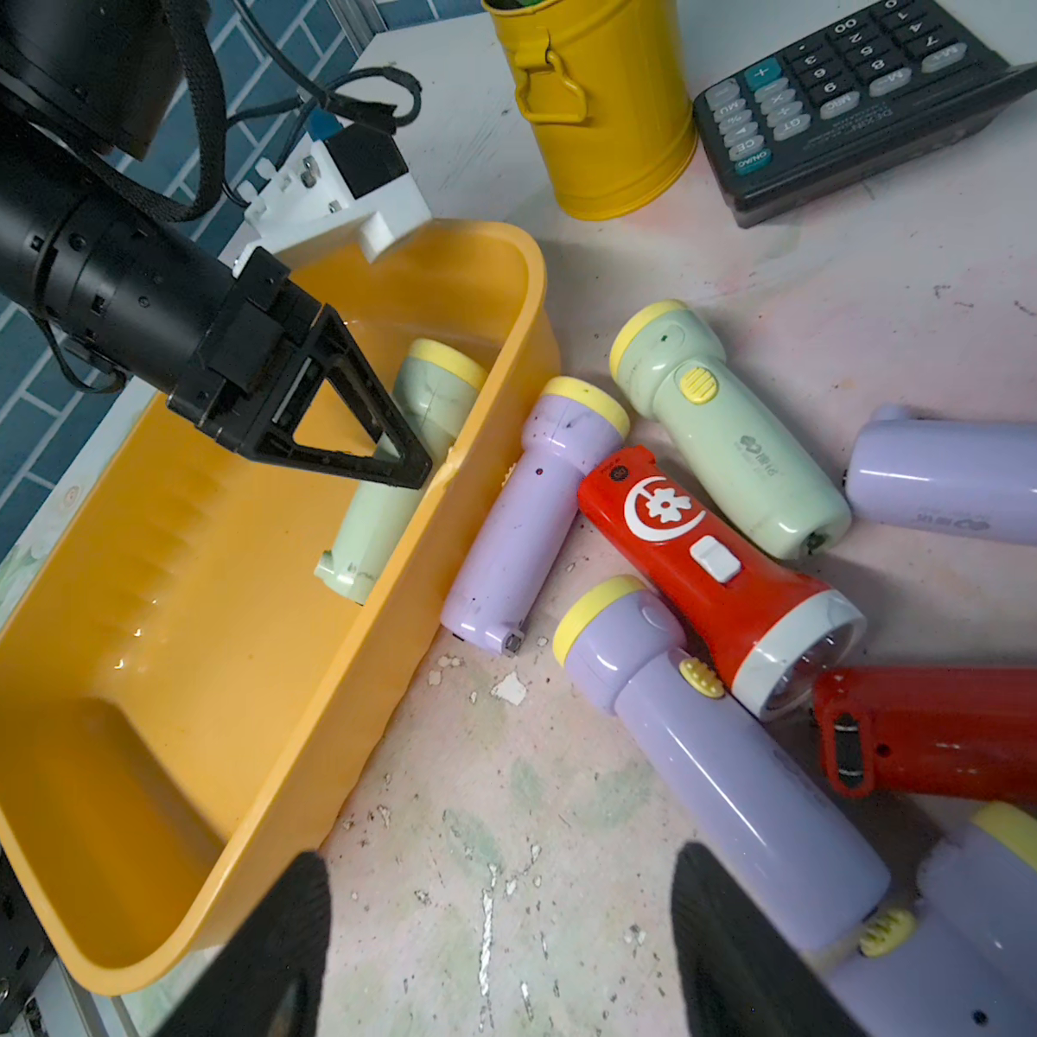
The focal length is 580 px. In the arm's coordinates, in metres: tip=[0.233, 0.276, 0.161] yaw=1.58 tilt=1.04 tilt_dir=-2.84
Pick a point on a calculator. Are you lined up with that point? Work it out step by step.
Calculator: pixel (887, 84)
Spot straight below the gripper: (666, 882)
Offset right in the image: about 0.156 m
Offset up in the image: about 0.317 m
Image right, in the arm's axes = (cos(yaw), sin(yaw)) = (cos(1.58), sin(1.58)) = (-0.009, 1.000)
Image up, in the arm's axes = (-sin(yaw), cos(yaw)) = (-1.000, -0.009)
Move = offset right * image right + offset up * image up = 0.156 * (-0.009, 1.000) + 0.317 * (-1.000, -0.009) = (-0.318, 0.153) m
Target = tip + move = (0.233, 0.276) + (-0.318, 0.153) = (-0.085, 0.429) m
Distance to move = sqrt((-0.318)^2 + 0.153^2) = 0.353 m
Lined up (within 0.02 m)? 0.353 >= 0.02, so no
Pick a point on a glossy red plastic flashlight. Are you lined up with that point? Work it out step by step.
Glossy red plastic flashlight: pixel (772, 620)
Spot straight below the gripper: (666, 882)
Offset right in the image: about 0.053 m
Offset up in the image: about 0.071 m
Image right, in the arm's axes = (cos(yaw), sin(yaw)) = (cos(1.58), sin(1.58)) = (-0.009, 1.000)
Image up, in the arm's axes = (-sin(yaw), cos(yaw)) = (-1.000, -0.009)
Move = offset right * image right + offset up * image up = 0.053 * (-0.009, 1.000) + 0.071 * (-1.000, -0.009) = (-0.071, 0.052) m
Target = tip + move = (0.233, 0.276) + (-0.071, 0.052) = (0.162, 0.328) m
Distance to move = sqrt((-0.071)^2 + 0.052^2) = 0.088 m
Lined up (within 0.02 m)? 0.088 >= 0.02, so no
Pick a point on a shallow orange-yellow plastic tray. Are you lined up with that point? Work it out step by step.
Shallow orange-yellow plastic tray: pixel (185, 700)
Spot straight below the gripper: (666, 882)
Offset right in the image: about -0.274 m
Offset up in the image: about 0.090 m
Image right, in the arm's axes = (cos(yaw), sin(yaw)) = (cos(1.58), sin(1.58)) = (-0.009, 1.000)
Image up, in the arm's axes = (-sin(yaw), cos(yaw)) = (-1.000, -0.009)
Move = offset right * image right + offset up * image up = -0.274 * (-0.009, 1.000) + 0.090 * (-1.000, -0.009) = (-0.088, -0.275) m
Target = tip + move = (0.233, 0.276) + (-0.088, -0.275) = (0.145, 0.001) m
Distance to move = sqrt((-0.088)^2 + (-0.275)^2) = 0.289 m
Lined up (within 0.02 m)? 0.289 >= 0.02, so no
